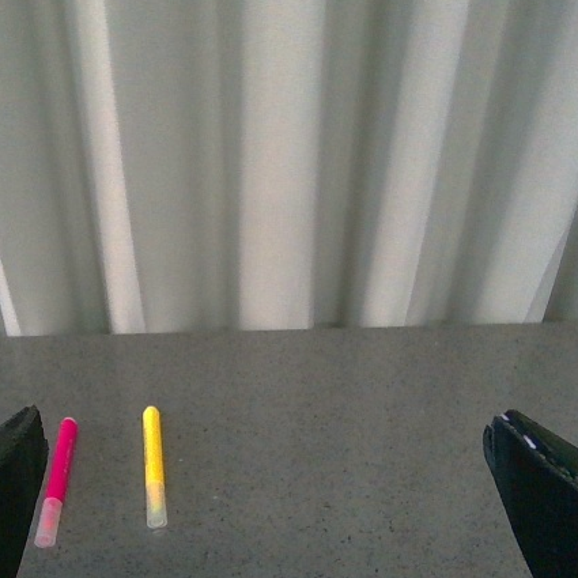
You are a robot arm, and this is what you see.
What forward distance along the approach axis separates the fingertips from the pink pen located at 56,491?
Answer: About 22.8 cm.
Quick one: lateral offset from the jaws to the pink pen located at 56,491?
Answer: 13.6 cm to the left.
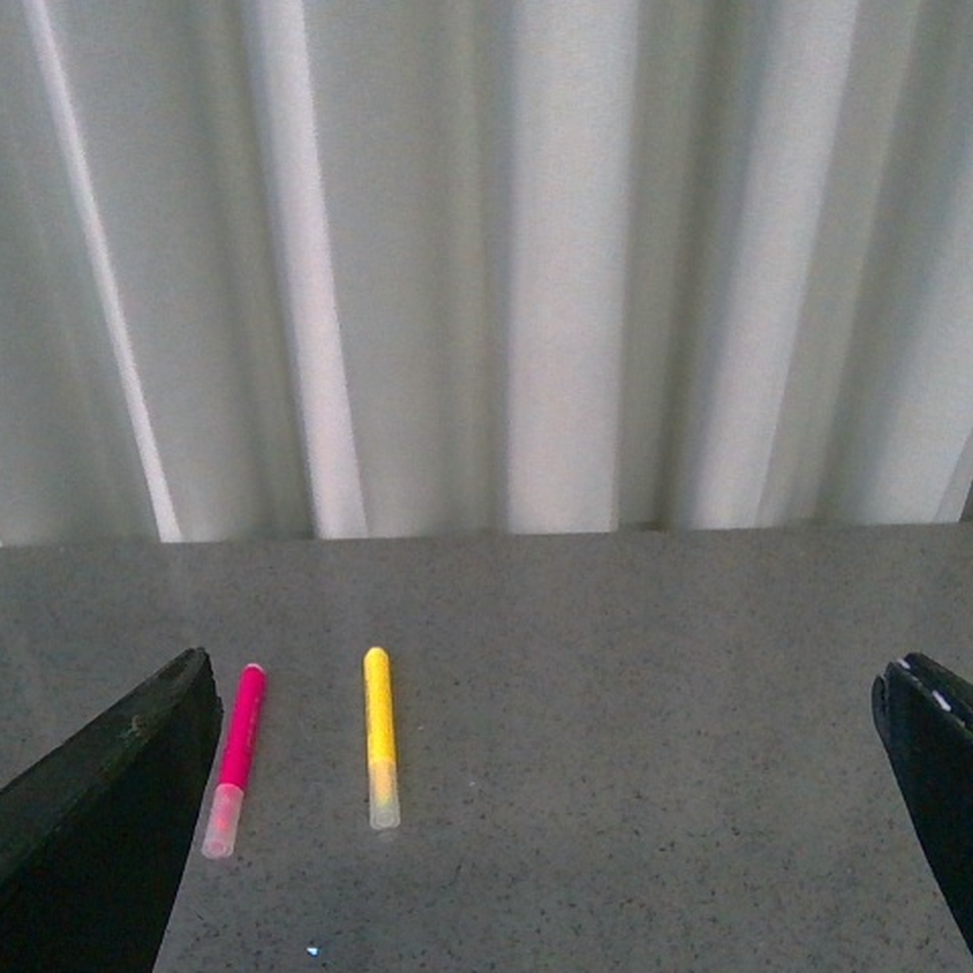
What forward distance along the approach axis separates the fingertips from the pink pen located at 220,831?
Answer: About 19.3 cm.
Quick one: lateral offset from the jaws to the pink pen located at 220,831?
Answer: 13.5 cm to the left.
